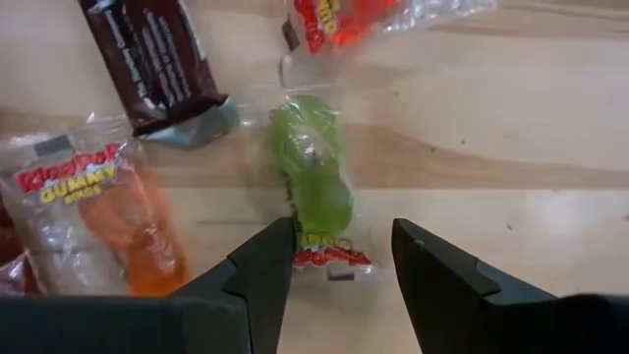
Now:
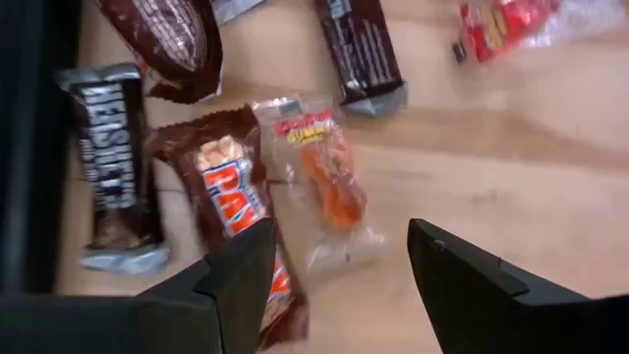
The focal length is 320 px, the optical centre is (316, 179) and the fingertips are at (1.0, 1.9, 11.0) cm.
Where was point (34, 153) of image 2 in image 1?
out of view
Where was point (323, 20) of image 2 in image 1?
[89, 14]
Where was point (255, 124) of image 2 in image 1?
out of view
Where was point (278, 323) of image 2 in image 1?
out of view
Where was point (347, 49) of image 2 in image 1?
[130, 54]
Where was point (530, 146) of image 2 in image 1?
[407, 167]
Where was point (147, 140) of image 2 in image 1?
out of view
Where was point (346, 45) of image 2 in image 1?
[127, 49]
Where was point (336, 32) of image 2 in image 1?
[110, 31]
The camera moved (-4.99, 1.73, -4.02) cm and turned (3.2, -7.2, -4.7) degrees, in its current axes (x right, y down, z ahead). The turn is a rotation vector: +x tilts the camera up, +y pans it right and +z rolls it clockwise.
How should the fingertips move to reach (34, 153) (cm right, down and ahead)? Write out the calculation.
In image 1: out of view, so can't triangulate
Depth by eye: about 12.7 cm
Right of the camera: about -11.4 cm
Down from the camera: about -1.0 cm
Offset = (right, down, depth) - fingertips = (-11.4, -1.0, 12.7) - (1.0, 1.9, 11.0) = (-12.4, -2.9, 1.7) cm
Between the fingers? no
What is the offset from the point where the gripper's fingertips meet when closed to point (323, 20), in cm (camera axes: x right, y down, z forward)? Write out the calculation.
In image 1: (89, 14)
Lens distortion: small
With the camera's turn undone = (89, 14) rotated by (-3.2, 7.2, 4.7) degrees = (161, 32)
Shift in x = 161 - 323 = -162 px
Pixels from centre = 161 - 316 = -155 px
Depth = (focal length * move right - pixels from centre * move ahead) / shift = (320 * (-4.99) - (-155) * (-4.02)) / (-162) = (-1596.8 - 623.1) / (-162) = -2219.9 / (-162) = 13.7 cm
Right of the camera = (x - centre x) * depth / focal length = (323 - 316) * 13.7 / 320 = 0.3 cm
Down from the camera = (y - centre y) * depth / focal length = (20 - 179) * 13.7 / 320 = -6.8 cm
Offset = (right, down, depth) - fingertips = (0.3, -6.8, 13.7) - (1.0, 1.9, 11.0) = (-0.7, -8.7, 2.7) cm
Between the fingers? no
